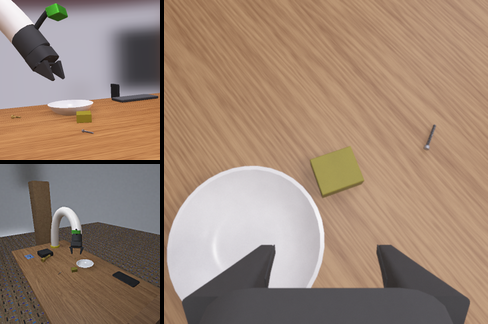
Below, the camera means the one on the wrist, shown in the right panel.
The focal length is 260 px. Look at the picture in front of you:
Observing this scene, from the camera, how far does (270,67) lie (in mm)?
275

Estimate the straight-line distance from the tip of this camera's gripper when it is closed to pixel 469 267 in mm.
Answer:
158

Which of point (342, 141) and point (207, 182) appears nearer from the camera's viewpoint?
point (207, 182)

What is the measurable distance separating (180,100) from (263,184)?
0.129 m

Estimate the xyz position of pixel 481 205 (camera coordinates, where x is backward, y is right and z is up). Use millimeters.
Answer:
(-239, 142, -39)

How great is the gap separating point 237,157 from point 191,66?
0.114 meters

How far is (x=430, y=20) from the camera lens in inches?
11.61

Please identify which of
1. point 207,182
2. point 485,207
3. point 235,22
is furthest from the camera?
point 235,22

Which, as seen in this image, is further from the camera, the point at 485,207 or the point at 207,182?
the point at 485,207

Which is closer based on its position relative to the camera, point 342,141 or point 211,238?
point 211,238

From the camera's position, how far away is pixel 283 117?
0.259m

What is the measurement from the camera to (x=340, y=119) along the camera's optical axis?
0.852 feet

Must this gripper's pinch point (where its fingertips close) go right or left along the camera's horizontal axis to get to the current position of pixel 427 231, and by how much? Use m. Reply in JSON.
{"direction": "right", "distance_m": 0.091}

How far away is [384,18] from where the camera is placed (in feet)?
0.966

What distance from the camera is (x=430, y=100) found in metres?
0.267

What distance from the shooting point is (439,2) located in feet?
0.990

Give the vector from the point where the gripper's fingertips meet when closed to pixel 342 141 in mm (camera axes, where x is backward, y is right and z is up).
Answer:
(-118, 16, 66)

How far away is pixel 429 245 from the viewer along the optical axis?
8.99 inches

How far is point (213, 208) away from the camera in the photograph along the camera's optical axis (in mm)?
224

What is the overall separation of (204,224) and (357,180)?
0.442 ft

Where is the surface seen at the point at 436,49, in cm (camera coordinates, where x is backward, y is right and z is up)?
(-28.4, 12.0, 12.2)

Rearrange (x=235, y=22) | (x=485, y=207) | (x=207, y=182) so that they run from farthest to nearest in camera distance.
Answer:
(x=235, y=22) > (x=485, y=207) > (x=207, y=182)

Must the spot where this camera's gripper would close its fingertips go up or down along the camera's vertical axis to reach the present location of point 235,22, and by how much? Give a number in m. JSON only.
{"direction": "up", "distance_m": 0.200}

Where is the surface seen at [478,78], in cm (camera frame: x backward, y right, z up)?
(-27.5, 16.1, 8.9)

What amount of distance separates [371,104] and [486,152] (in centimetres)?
12.0

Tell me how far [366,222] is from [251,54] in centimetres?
21.0

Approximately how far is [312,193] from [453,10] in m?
0.264
